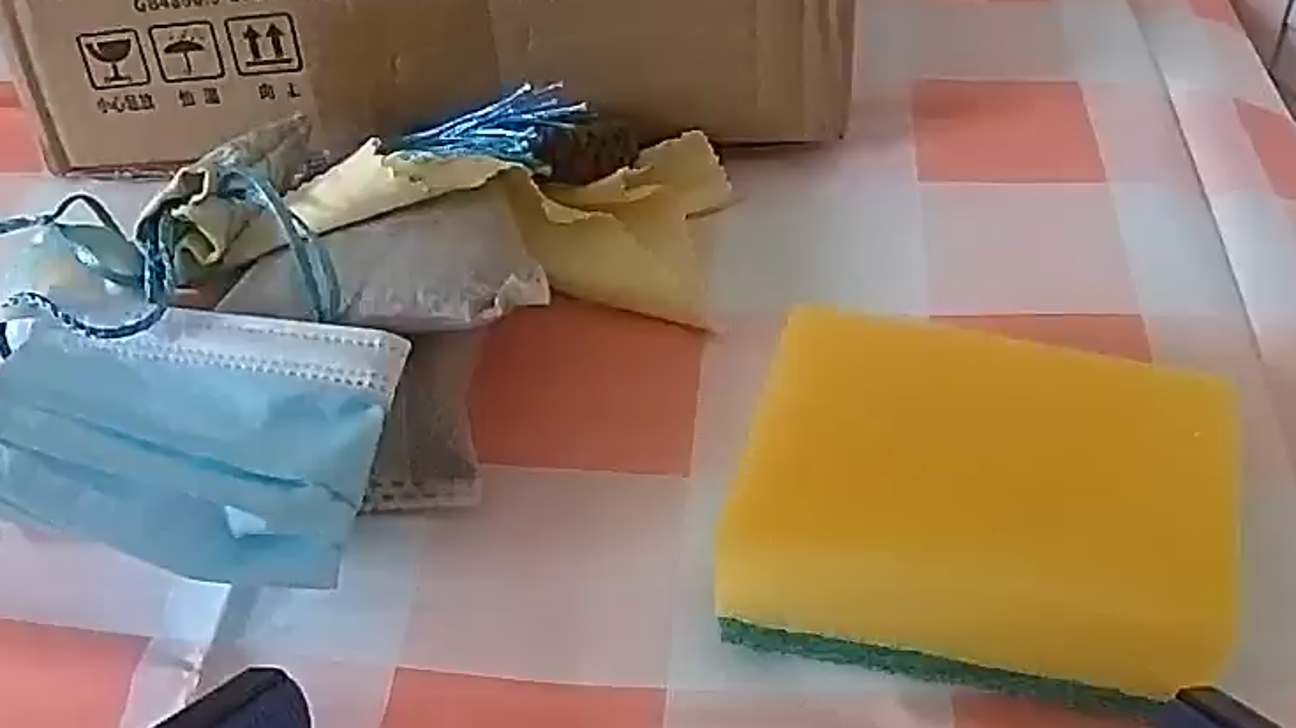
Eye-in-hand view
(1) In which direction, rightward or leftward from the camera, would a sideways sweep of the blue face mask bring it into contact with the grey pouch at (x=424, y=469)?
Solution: rightward
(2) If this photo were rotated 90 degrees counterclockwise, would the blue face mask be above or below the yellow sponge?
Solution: below
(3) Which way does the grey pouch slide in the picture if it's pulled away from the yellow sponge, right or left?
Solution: left
